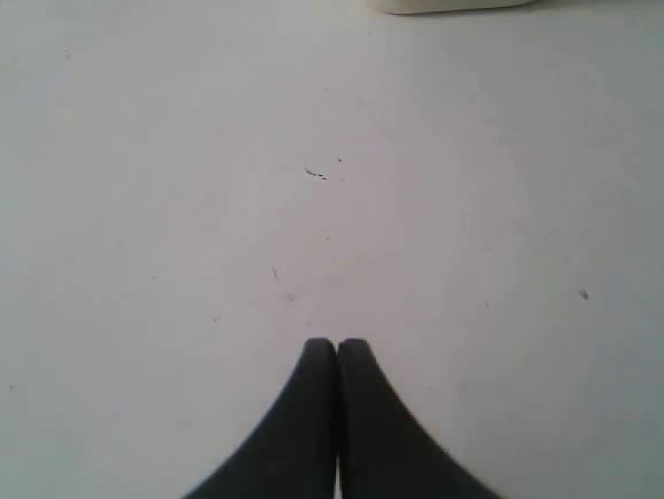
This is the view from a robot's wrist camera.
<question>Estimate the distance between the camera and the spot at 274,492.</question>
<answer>6.7 centimeters</answer>
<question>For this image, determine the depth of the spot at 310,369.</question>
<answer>10.1 centimeters</answer>
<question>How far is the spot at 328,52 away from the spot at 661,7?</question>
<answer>21.8 centimeters</answer>
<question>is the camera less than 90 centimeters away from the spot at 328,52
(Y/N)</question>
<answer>Y</answer>
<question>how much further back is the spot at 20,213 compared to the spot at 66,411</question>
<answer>8.3 centimeters</answer>
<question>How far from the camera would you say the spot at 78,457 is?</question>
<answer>22.4 centimeters</answer>
